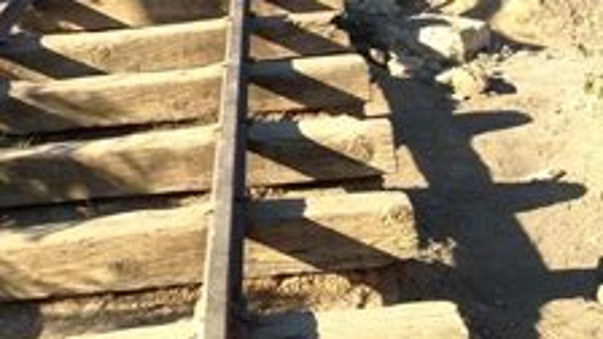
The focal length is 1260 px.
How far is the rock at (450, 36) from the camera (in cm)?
622.3
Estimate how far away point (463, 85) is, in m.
5.72
